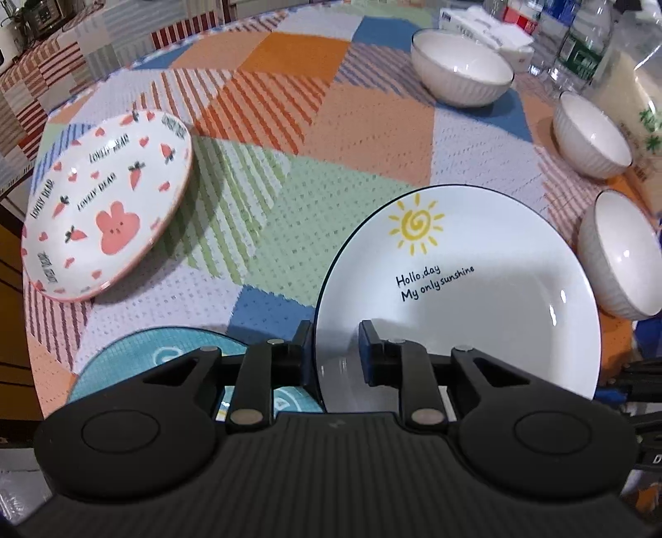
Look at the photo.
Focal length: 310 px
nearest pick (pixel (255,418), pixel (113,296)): pixel (255,418)
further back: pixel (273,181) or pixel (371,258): pixel (273,181)
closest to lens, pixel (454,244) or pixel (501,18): pixel (454,244)
